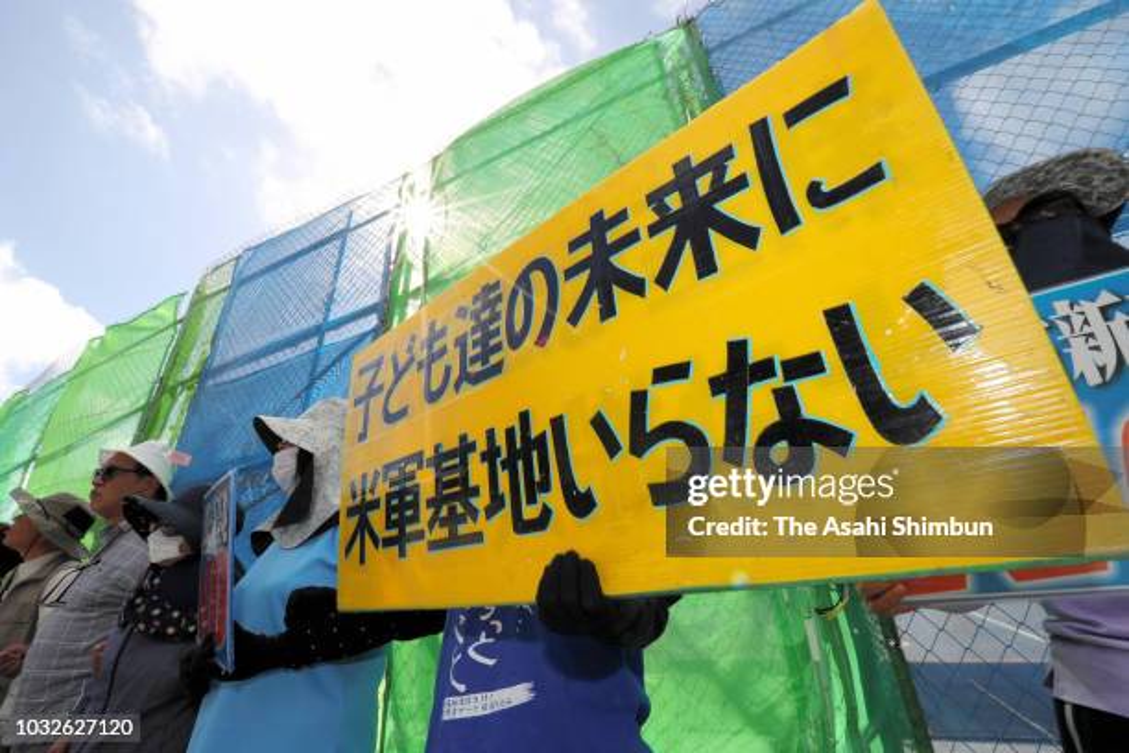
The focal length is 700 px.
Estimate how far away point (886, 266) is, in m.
0.904
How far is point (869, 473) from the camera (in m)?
0.861
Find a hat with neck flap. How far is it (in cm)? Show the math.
Position in the image: (312, 478)
Edges: (294, 547), (316, 403)
Span in the image = sqrt((316 - 294)^2 + (547 - 403)^2) = 146 px
Real span ≈ 36.0 cm
Distance = focal length * real span / span in the image = 700 * 36.0 / 146 = 172.6 cm
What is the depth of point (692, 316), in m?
1.047
